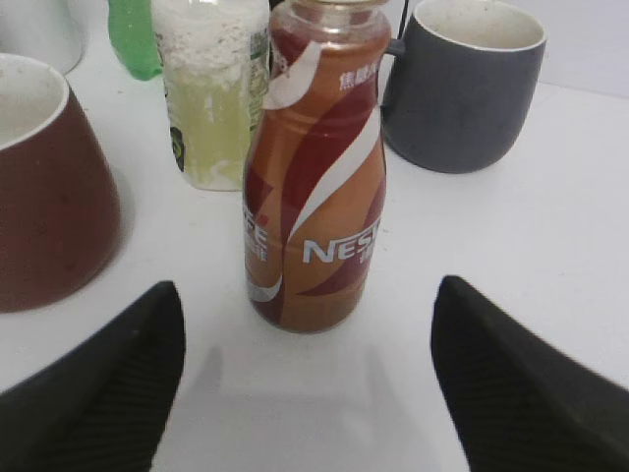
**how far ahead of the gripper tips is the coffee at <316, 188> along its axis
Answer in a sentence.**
Only counting the approach direction, the coffee at <316, 188> is forward of the fingertip plane by 5.0cm.

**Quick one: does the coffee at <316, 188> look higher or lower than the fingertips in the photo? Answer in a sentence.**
The coffee at <316, 188> is higher in the photo.

